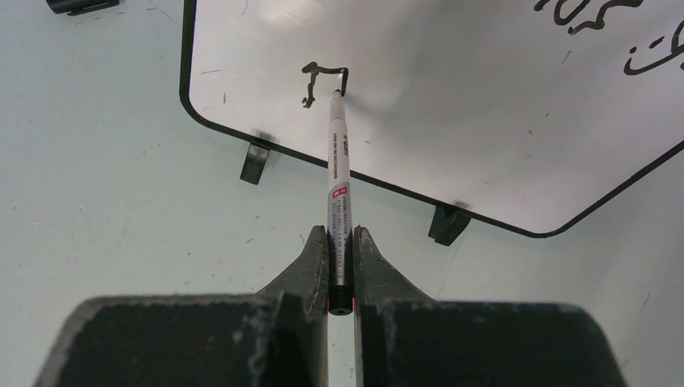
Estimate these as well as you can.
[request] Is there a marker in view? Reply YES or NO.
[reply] YES
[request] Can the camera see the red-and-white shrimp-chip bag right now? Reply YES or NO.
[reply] NO
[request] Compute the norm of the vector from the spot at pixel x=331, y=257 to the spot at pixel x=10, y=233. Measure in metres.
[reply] 0.236
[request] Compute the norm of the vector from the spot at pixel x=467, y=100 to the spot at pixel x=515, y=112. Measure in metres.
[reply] 0.031
